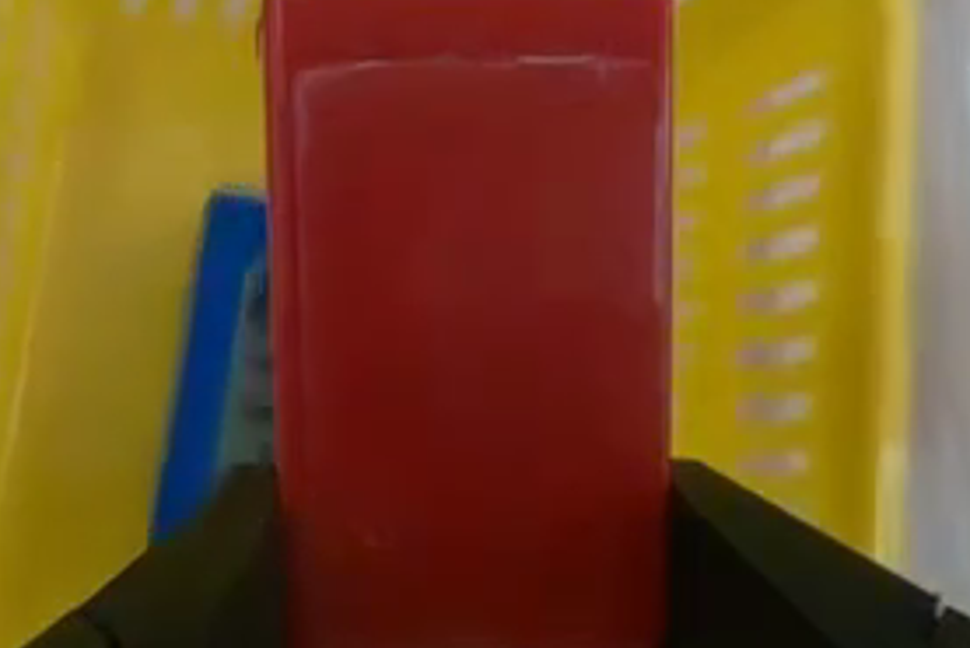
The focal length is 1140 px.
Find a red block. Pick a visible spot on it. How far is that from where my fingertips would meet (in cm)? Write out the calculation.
Where the fingertips would meet: at (484, 518), depth ≈ 11.0 cm
Red block: at (467, 99), depth ≈ 9.2 cm
Forward = object depth − fingertip depth = 9.2 − 11.0 = -1.8 cm
Right of the fingertips ≈ -0.3 cm
Down from the fingertips ≈ -3.7 cm
Straight-line distance = √(forward² + right² + down²) = √((-1.8)² + (-0.3)² + (-3.7)²) = 4.1 cm
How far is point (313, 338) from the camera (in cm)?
9.3
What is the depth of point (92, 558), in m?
0.160
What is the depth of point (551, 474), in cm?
9.6
